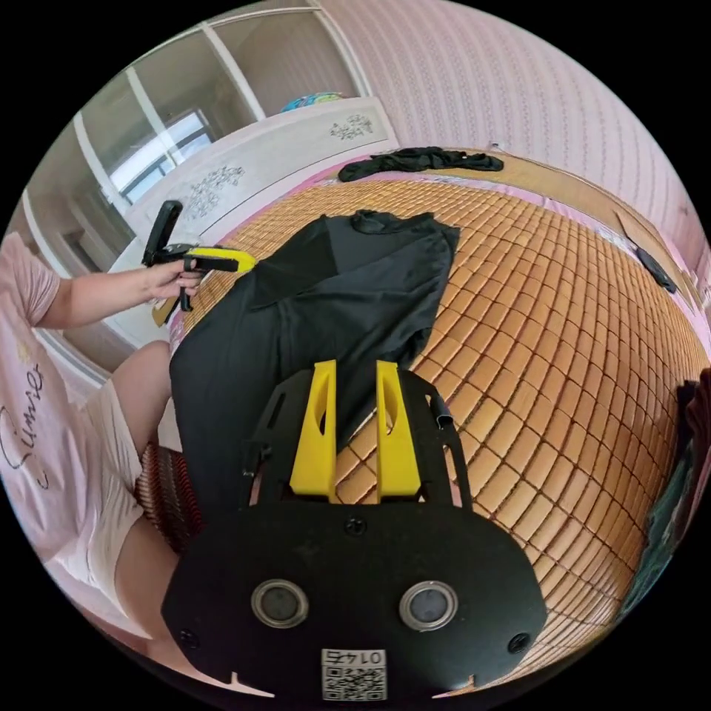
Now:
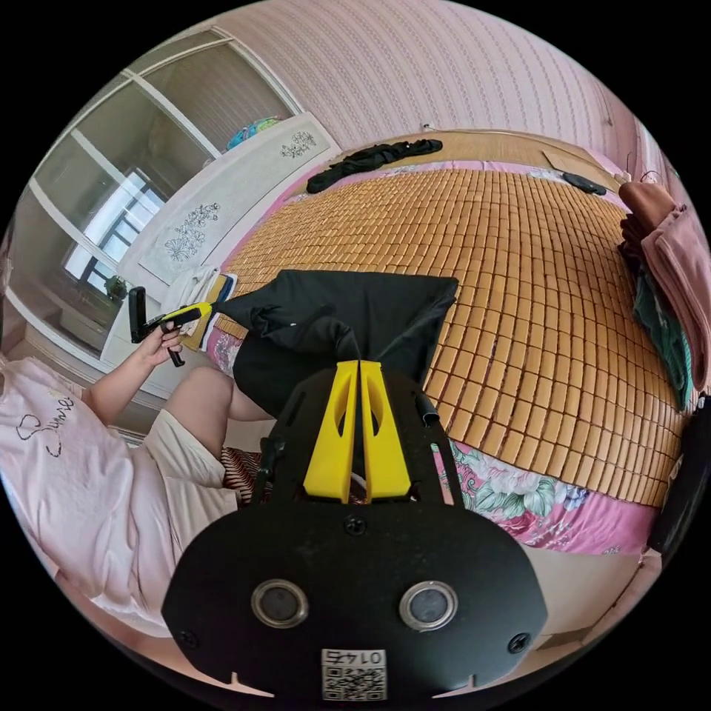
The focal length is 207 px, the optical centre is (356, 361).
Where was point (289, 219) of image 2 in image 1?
[302, 204]
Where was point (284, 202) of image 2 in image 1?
[313, 184]
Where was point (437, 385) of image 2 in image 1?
hidden
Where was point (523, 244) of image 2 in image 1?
[565, 344]
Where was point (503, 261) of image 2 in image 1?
[518, 370]
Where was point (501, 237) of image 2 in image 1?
[534, 318]
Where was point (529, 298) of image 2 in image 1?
[523, 465]
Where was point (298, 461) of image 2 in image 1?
on the gripper
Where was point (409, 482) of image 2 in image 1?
on the gripper
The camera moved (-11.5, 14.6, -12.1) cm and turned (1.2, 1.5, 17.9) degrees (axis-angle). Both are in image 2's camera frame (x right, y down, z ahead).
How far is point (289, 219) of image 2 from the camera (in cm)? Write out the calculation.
In image 1: (302, 204)
Lens distortion: too large to triangulate
Estimated depth ≈ 84.3 cm
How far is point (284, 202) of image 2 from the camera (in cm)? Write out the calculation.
In image 1: (313, 184)
Lens distortion: too large to triangulate
Estimated depth ≈ 104.5 cm
